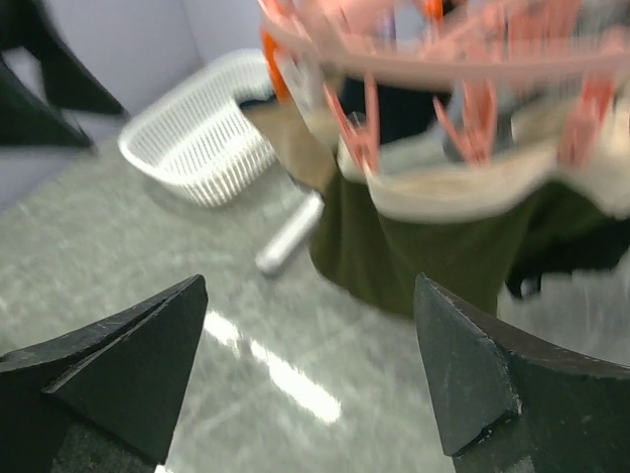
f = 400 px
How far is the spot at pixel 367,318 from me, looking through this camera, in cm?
The estimated depth of the spot at pixel 367,318 from the camera is 52.5 centimeters.
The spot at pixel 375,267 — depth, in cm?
Looking through the camera, the spot at pixel 375,267 is about 35.6 centimeters away.
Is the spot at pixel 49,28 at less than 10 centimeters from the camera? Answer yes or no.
no
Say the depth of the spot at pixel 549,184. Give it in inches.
Measured from the camera, the spot at pixel 549,184 is 10.5 inches away.
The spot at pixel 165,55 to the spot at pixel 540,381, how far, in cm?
Going straight from the spot at pixel 165,55 to the spot at pixel 540,381 covers 104.5 centimeters.
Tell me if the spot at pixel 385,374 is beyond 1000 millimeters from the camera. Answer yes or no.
no
